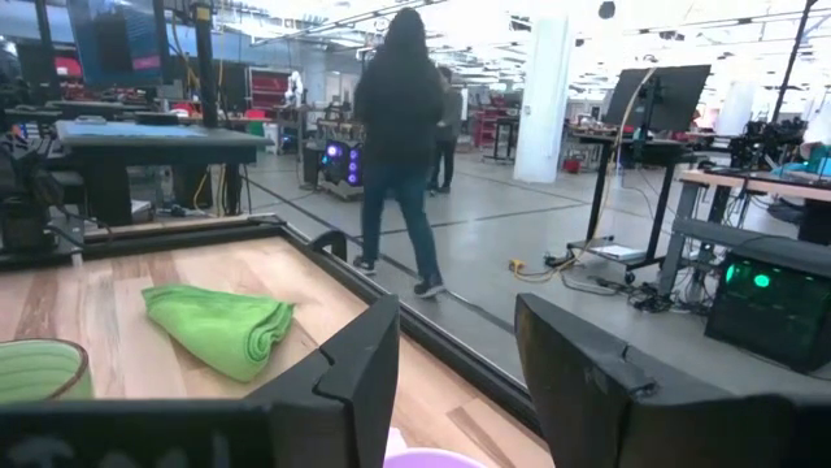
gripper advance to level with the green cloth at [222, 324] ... 27 cm
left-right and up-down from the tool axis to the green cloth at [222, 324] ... left by 21 cm, down by 18 cm
